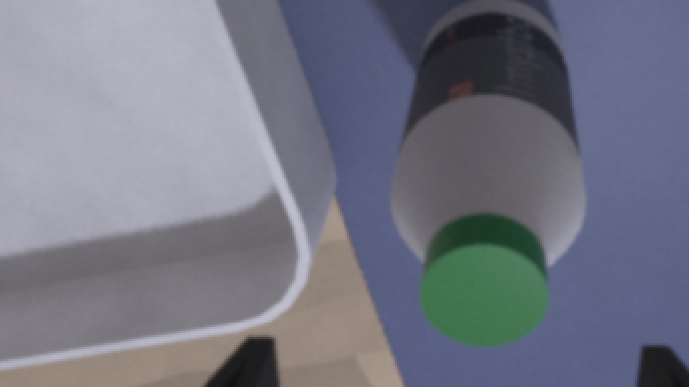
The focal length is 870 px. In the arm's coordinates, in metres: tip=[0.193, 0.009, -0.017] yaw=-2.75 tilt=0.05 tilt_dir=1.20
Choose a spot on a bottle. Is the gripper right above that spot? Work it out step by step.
Bottle: at (489, 171)
Spot straight below the gripper: (466, 253)
Offset right in the image ≈ 0.005 m
Offset up in the image ≈ 0.006 m
Image right, in the arm's axes = (cos(yaw), sin(yaw)) = (cos(-2.75), sin(-2.75)) = (-0.924, -0.382)
Image up, in the arm's axes = (-sin(yaw), cos(yaw)) = (0.382, -0.924)
Move = offset right × image right + offset up × image up = 0.005 × (-0.924, -0.382) + 0.006 × (0.382, -0.924) = (-0.002, -0.007) m
Goal = tip + move = (0.193, 0.009) + (-0.002, -0.007) = (0.191, 0.002) m
Distance to move = √((-0.002)² + (-0.007)²) = 0.007 m
Lined up (within 0.02 m)? 0.007 < 0.02, so yes
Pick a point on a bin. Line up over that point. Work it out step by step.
Bin: at (50, 70)
Spot straight below the gripper: (466, 253)
Offset right in the image ≈ -0.159 m
Offset up in the image ≈ -0.018 m, ignoring height (the point only appears above the landing spot because of the viewpoint)
Image right, in the arm's axes = (cos(yaw), sin(yaw)) = (cos(-2.75), sin(-2.75)) = (-0.924, -0.382)
Image up, in the arm's axes = (-sin(yaw), cos(yaw)) = (0.382, -0.924)
Move = offset right × image right + offset up × image up = -0.159 × (-0.924, -0.382) + (-0.018) × (0.382, -0.924) = (0.140, 0.077) m
Goal = tip + move = (0.193, 0.009) + (0.140, 0.077) = (0.333, 0.086) m
Distance to move = √(0.140² + 0.077²) = 0.160 m
Lined up before moving (within 0.02 m)? 0.160 ≥ 0.02, so no
